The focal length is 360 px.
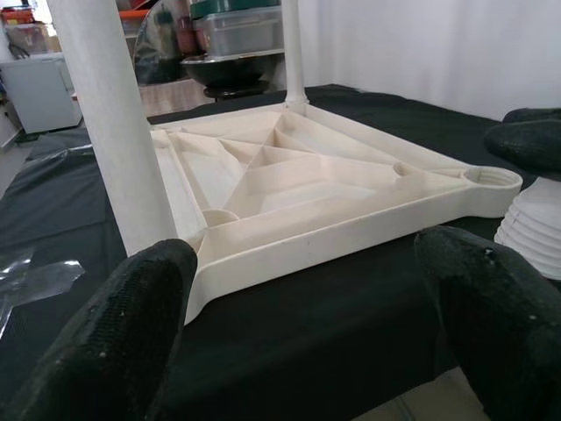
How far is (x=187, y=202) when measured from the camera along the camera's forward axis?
354 millimetres

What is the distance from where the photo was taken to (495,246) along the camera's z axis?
77 mm

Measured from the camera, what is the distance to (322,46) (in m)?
1.095

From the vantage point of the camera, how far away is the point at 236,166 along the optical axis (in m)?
0.460

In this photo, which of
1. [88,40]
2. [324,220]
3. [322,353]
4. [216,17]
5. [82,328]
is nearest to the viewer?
[82,328]

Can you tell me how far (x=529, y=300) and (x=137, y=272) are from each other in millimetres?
76

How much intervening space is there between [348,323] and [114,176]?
0.562 ft

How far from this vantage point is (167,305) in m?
0.078

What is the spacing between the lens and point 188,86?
1491 mm

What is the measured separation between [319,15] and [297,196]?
0.886 meters

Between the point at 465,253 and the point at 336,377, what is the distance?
0.178 m

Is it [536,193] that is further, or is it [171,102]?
[171,102]

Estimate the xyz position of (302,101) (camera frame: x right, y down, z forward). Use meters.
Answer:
(0.036, -0.224, 0.734)

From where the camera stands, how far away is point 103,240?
36.4 centimetres

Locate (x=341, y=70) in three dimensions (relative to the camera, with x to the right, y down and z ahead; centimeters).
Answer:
(16.3, -40.7, 104.0)

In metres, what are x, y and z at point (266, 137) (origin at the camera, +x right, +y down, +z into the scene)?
(-0.029, -0.117, 0.574)

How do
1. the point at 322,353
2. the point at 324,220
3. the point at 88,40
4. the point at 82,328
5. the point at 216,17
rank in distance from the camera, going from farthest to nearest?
the point at 216,17 > the point at 324,220 > the point at 322,353 > the point at 88,40 > the point at 82,328

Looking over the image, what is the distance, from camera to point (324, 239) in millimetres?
280

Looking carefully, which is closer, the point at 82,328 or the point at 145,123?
the point at 82,328

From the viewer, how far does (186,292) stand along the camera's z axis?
0.298 ft

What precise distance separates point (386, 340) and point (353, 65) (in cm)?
90.2

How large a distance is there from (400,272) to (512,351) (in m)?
0.221

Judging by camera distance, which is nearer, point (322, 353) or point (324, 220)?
point (322, 353)
